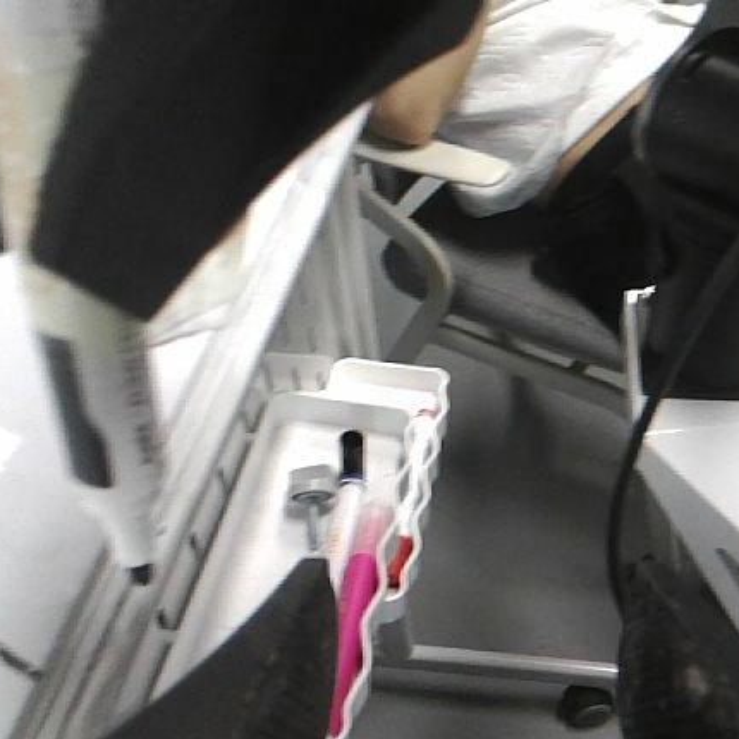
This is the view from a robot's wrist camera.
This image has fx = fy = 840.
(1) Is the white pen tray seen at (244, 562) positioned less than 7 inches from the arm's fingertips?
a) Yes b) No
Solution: b) No
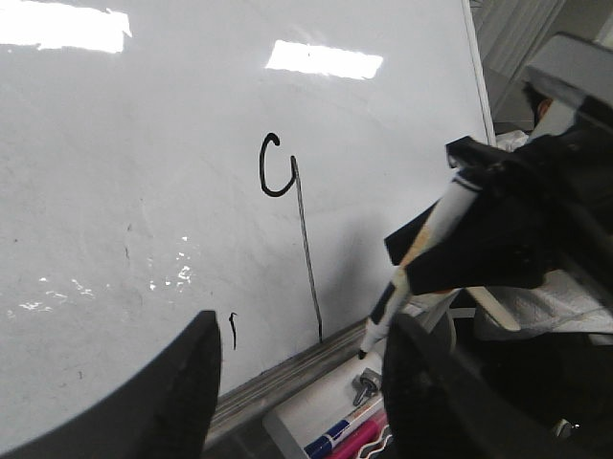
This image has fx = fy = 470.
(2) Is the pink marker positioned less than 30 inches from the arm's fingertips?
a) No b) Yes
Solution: b) Yes
